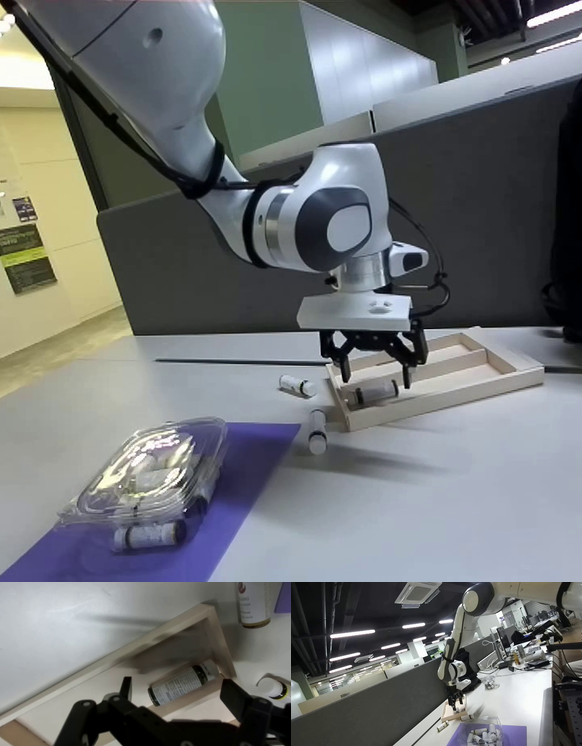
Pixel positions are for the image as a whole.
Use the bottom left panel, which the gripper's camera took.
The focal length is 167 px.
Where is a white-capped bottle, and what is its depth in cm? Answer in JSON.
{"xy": [176, 686], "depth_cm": 18.1}
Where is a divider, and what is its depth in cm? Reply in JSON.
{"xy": [188, 700], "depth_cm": 19.4}
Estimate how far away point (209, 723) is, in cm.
9.6
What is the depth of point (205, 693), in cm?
18.9
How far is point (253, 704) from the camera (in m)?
0.112
